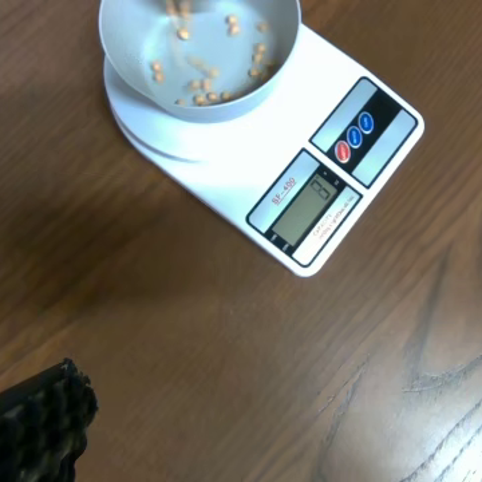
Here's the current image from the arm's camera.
if the hand moves 17cm straight ahead, does it still fall short of the scale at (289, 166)
True or false?
True.
Give the lateral move that would center the gripper on the scale.
Left by 0.6cm.
